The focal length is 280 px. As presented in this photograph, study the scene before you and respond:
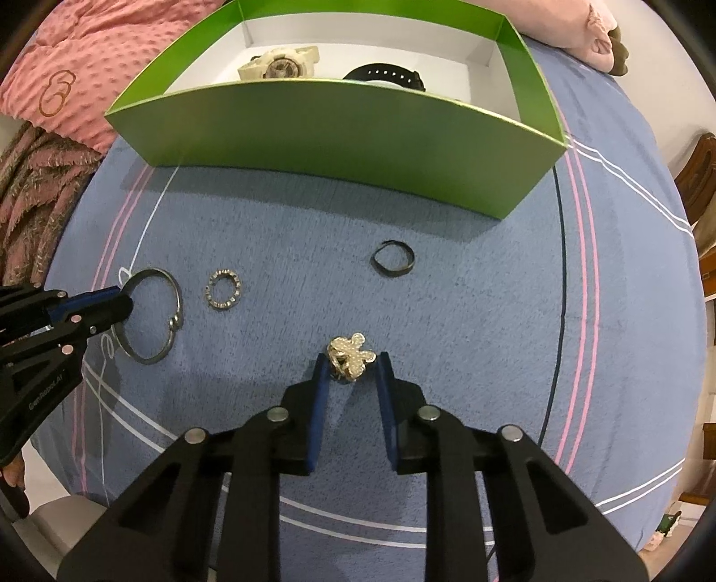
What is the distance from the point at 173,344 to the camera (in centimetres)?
13.5

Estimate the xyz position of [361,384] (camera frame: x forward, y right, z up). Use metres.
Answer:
(0.129, 0.004, -0.045)

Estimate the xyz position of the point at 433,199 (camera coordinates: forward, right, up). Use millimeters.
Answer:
(152, 47, 55)

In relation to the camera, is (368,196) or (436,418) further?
(368,196)

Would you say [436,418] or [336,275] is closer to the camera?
[436,418]

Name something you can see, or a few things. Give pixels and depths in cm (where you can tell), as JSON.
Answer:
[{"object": "blue cloth", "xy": [470, 314], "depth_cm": 13.6}, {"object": "dark band ring", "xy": [392, 258]}, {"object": "studded ring", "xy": [223, 290]}, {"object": "green box", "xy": [339, 130], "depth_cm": 11.3}, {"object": "sparkly flower ring", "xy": [351, 356]}, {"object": "black watch", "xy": [385, 76], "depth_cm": 16.5}]

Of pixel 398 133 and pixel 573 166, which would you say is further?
pixel 573 166

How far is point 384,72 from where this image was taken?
162 mm

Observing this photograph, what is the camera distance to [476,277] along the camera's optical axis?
5.54 inches

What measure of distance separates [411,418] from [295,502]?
9.5 cm

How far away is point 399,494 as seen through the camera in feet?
0.374

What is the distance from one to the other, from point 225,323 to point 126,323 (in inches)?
3.31

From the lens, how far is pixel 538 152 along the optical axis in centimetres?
8.8

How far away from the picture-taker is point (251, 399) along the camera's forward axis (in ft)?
0.419

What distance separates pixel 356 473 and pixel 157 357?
0.132 meters

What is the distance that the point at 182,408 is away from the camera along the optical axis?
126 millimetres

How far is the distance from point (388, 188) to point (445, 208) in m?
0.036

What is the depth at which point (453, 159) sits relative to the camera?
0.372 feet
